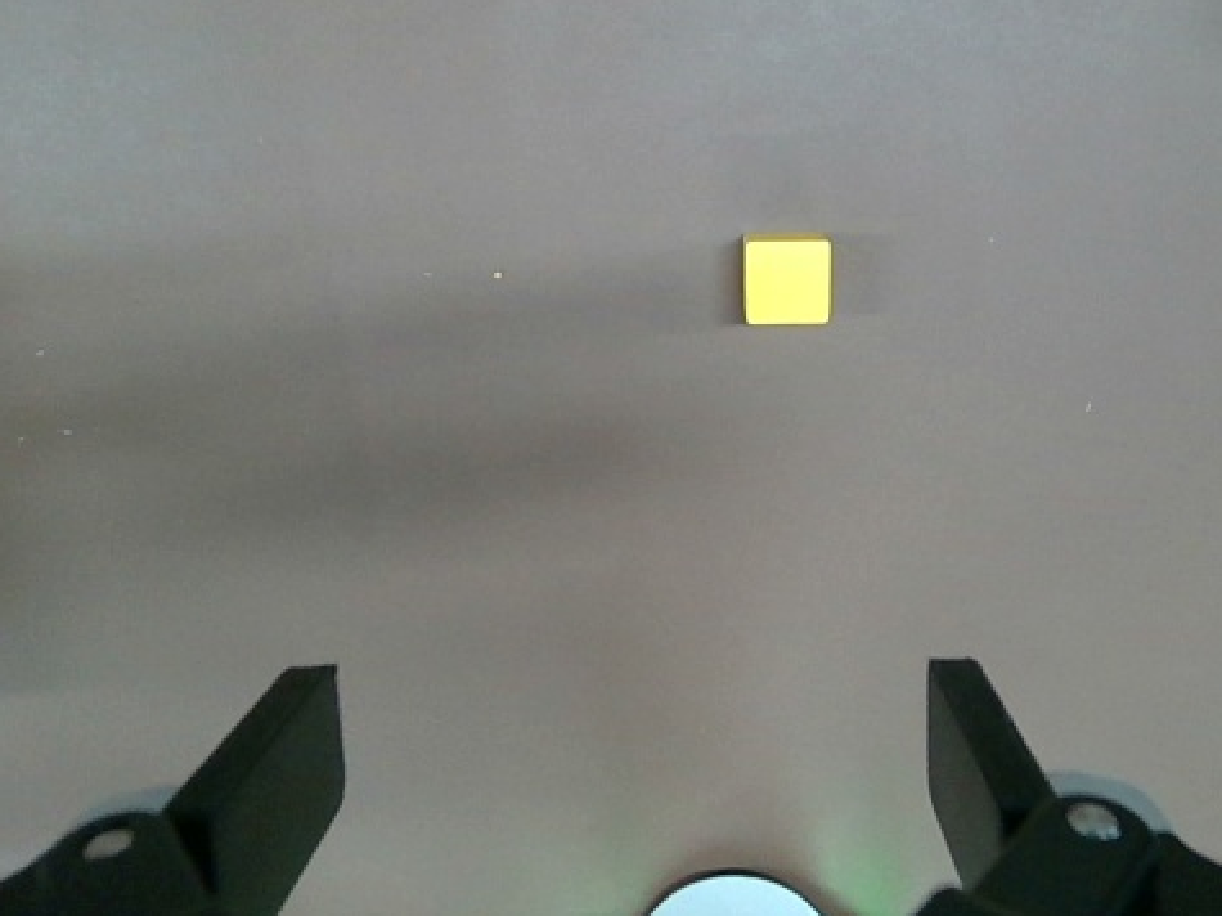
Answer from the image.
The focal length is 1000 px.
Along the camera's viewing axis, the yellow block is 0.588 m out.
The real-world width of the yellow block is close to 0.053 m.
